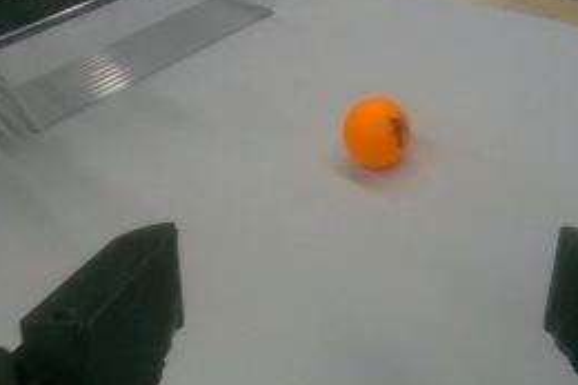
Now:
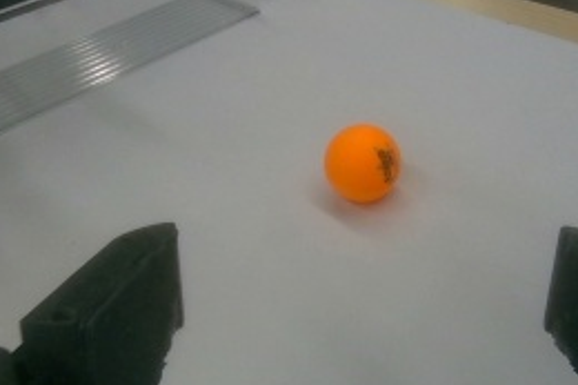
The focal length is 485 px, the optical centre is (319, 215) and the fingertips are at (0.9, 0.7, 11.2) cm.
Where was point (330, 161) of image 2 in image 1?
[348, 131]
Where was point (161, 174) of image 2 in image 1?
[194, 155]
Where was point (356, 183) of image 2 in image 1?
[372, 150]
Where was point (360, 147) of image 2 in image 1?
[374, 117]
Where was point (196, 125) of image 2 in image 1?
[223, 112]
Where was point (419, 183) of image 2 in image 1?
[429, 152]
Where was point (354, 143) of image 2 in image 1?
[369, 114]
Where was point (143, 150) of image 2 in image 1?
[177, 135]
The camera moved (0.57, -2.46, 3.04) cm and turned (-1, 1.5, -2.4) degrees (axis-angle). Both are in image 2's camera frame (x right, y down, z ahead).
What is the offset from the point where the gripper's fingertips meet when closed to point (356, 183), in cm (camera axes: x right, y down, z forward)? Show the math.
Match in image 1: (372, 150)
Lens distortion: small
With the camera's turn undone = (372, 150) rotated by (1, -1.5, 2.4) degrees = (362, 144)
Disparity in y = 144 − 183 = -39 px
Pixels from centre = 144 − 215 = -71 px
Depth = (focal length × move down − pixels from centre × move ahead) ÷ disparity = (485 × (-2.46) − (-71) × 3.04) ÷ (-39) = (-1193.1 − (-215.84)) ÷ (-39) = -977.26 ÷ (-39) = 25.1 cm
Right of the camera = (x − centre x) × depth ÷ focal length = (356 − 319) × 25.1 ÷ 485 = 1.9 cm
Down from the camera = (y − centre y) × depth ÷ focal length = (183 − 215) × 25.1 ÷ 485 = -1.7 cm
Offset = (right, down, depth) − fingertips = (1.9, -1.7, 25.1) − (0.9, 0.7, 11.2) = (1.0, -2.4, 13.9) cm
Would closing now pinch that exact spot? no
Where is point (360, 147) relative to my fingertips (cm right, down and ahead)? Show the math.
Match in image 1: (374, 117)
Lens distortion: small
With the camera's turn undone = (374, 117) rotated by (1, -1.5, 2.4) degrees = (366, 111)
Disparity in y = 111 − 147 = -36 px
Pixels from centre = 111 − 215 = -104 px
Depth = (focal length × move down − pixels from centre × move ahead) ÷ disparity = (485 × (-2.46) − (-104) × 3.04) ÷ (-36) = (-1193.1 − (-316.16)) ÷ (-36) = -876.94 ÷ (-36) = 24.4 cm
Right of the camera = (x − centre x) × depth ÷ focal length = (360 − 319) × 24.4 ÷ 485 = 2.1 cm
Down from the camera = (y − centre y) × depth ÷ focal length = (147 − 215) × 24.4 ÷ 485 = -3.4 cm
Offset = (right, down, depth) − fingertips = (2.1, -3.4, 24.4) − (0.9, 0.7, 11.2) = (1.2, -4.1, 13.2) cm
Would closing now pinch that exact spot? no
